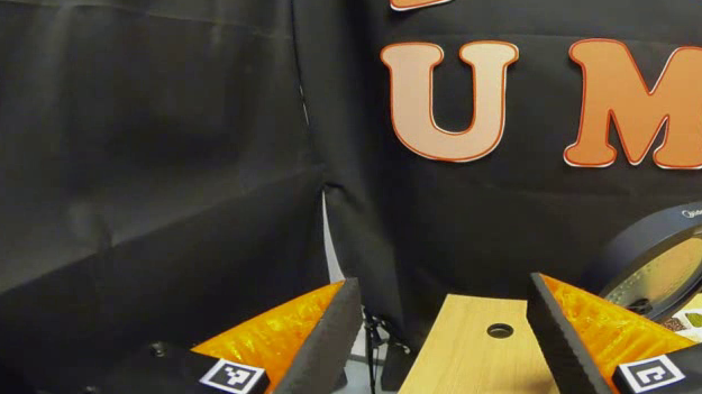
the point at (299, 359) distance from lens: 4 in
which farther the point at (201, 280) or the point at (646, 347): the point at (201, 280)
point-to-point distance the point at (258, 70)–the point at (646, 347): 34 in
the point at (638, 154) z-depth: 23 in
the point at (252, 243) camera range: 30 in
